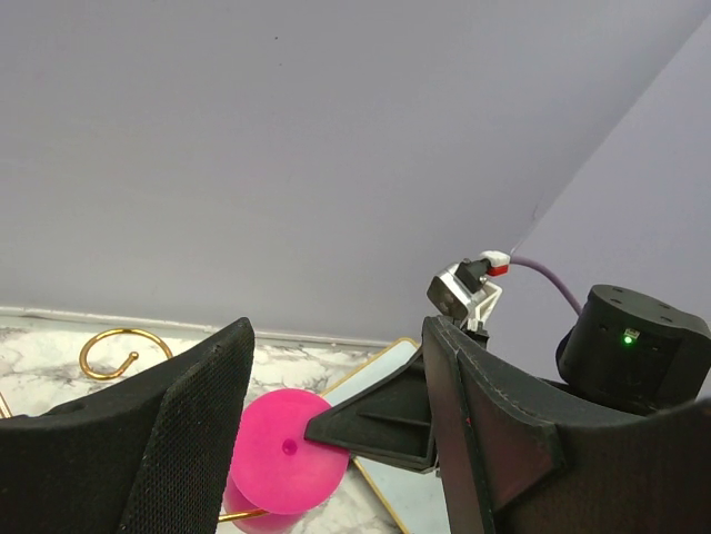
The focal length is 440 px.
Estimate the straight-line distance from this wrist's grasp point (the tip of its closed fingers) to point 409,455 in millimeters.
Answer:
154

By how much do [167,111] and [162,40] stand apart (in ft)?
0.27

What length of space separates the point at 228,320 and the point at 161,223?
0.24 metres

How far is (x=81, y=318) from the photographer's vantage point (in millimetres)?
675

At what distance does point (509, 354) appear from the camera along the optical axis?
93.1 cm

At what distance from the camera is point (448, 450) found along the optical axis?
11.1 cm

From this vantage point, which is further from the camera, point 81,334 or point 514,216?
point 514,216

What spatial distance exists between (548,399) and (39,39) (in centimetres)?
57.9

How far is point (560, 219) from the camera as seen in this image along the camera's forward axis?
0.87 metres

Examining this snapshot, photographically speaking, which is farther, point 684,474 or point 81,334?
point 81,334

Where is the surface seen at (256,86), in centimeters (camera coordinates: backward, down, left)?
(-54.6, -23.5, 13.1)

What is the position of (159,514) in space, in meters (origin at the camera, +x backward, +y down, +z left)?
(-0.077, 0.043, 0.036)

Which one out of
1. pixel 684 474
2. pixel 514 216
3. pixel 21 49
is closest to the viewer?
pixel 684 474

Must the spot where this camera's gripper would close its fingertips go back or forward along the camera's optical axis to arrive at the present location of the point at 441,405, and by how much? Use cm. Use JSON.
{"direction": "back", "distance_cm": 3.1}

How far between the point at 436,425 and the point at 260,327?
0.76 metres

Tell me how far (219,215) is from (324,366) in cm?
36.5

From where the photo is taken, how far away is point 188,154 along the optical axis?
1.890ft

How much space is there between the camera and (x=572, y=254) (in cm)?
83.4

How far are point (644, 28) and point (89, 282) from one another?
0.95 meters

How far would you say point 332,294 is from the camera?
854mm

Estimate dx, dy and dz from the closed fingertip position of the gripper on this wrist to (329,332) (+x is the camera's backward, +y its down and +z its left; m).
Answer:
(-0.780, 0.107, 0.057)

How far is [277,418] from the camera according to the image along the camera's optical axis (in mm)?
277

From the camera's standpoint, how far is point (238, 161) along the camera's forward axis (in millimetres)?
607

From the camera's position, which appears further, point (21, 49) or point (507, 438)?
point (21, 49)

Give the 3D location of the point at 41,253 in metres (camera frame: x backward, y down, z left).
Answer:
(-0.600, -0.028, 0.443)

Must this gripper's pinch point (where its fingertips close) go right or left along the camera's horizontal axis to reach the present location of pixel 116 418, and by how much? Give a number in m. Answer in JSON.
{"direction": "left", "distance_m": 0.030}

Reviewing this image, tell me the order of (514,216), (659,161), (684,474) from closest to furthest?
(684,474)
(659,161)
(514,216)
